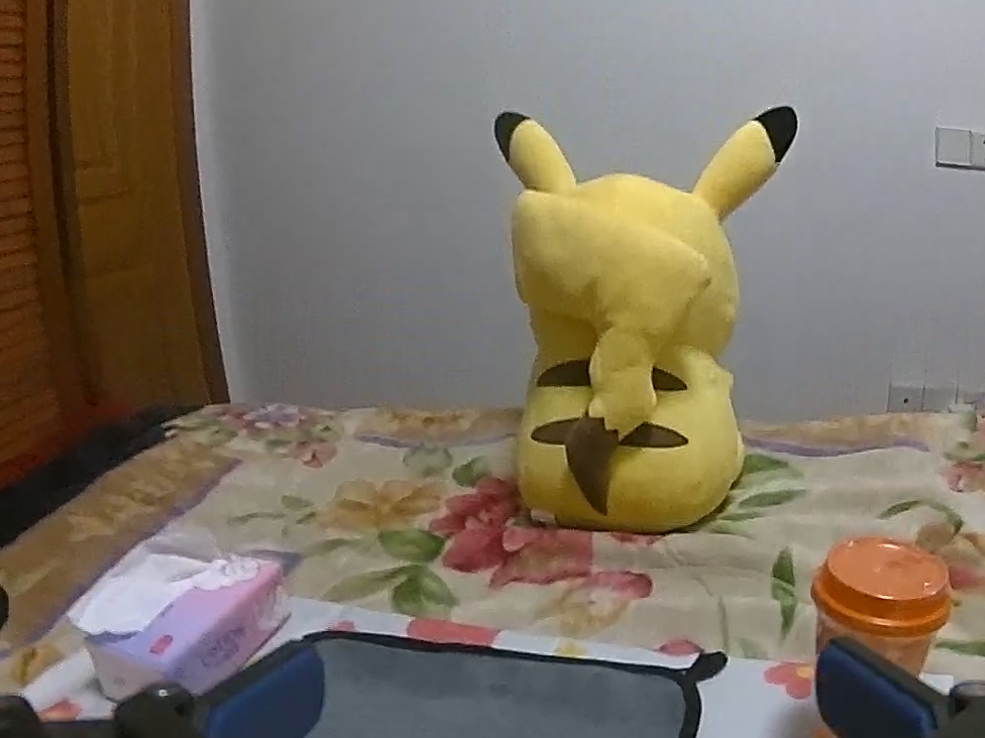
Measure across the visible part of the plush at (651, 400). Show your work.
Actual size ~ 36.4 cm
Opposite edges: (646, 178), (654, 532)
Size in the image = sqrt((654 - 646)**2 + (532 - 178)**2) = 354 px
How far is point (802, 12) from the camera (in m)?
1.379
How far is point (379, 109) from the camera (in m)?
1.660
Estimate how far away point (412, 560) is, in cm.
73.9
